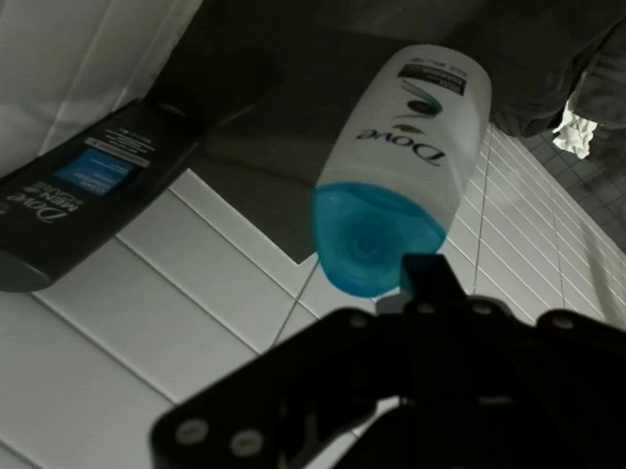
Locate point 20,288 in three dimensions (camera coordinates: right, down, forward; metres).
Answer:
(-0.176, 0.033, 0.300)

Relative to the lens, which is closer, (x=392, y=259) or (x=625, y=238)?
(x=392, y=259)

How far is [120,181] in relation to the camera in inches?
14.16

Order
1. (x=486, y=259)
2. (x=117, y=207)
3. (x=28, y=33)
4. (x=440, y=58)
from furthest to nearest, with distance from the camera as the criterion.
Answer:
(x=486, y=259) → (x=117, y=207) → (x=440, y=58) → (x=28, y=33)

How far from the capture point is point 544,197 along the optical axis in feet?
3.822

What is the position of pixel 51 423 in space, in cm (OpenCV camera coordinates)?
(-15.6, 11.3, 29.6)

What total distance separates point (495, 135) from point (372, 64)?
3.006 ft

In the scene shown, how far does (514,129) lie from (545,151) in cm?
19.9

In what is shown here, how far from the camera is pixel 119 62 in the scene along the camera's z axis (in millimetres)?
354

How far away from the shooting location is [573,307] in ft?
2.972

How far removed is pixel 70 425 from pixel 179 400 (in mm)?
72

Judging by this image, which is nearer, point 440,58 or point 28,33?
point 28,33

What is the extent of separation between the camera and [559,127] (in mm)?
1232

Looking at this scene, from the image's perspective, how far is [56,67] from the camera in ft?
0.939

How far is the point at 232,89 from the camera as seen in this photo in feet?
1.346

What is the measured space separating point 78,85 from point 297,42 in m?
0.157

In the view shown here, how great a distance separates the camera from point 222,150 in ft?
1.474

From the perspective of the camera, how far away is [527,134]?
118.4 cm

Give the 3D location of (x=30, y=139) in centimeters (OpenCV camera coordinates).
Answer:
(-18.7, -6.4, 33.1)

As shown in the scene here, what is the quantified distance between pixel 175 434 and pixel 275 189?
37.9cm

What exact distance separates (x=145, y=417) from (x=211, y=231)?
0.580 ft

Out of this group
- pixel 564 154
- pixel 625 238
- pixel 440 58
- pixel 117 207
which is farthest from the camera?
pixel 625 238

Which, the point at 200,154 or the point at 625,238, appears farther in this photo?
the point at 625,238
